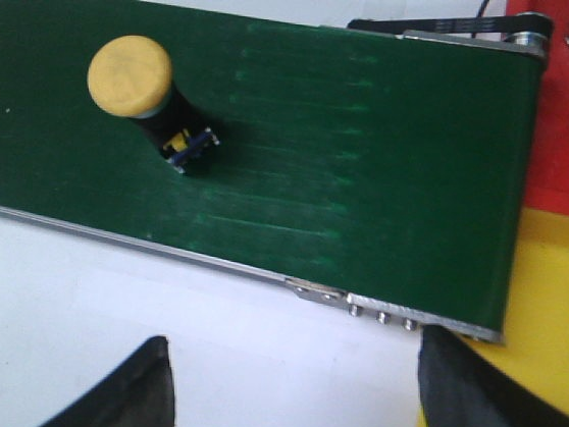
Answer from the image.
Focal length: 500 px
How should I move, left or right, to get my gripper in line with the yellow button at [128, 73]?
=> left
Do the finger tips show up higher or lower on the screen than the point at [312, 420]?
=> higher
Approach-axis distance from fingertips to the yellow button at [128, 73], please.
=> approximately 13.0cm
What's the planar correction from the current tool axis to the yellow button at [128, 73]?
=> left by 7.4cm, up by 5.9cm
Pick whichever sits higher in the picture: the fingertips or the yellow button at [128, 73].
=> the yellow button at [128, 73]
